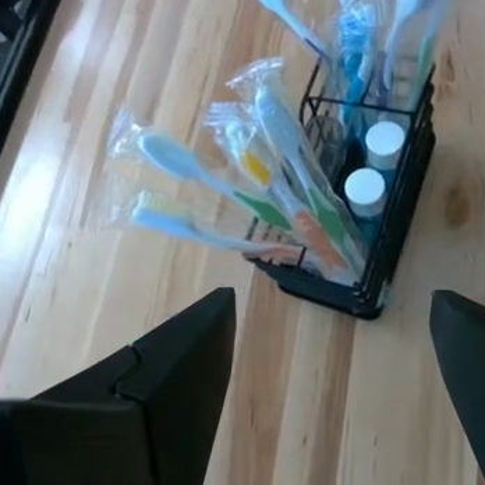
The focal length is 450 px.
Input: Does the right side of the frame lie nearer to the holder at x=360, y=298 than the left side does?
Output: Yes
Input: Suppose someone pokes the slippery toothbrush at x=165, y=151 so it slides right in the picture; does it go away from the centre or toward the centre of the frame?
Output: Toward the centre
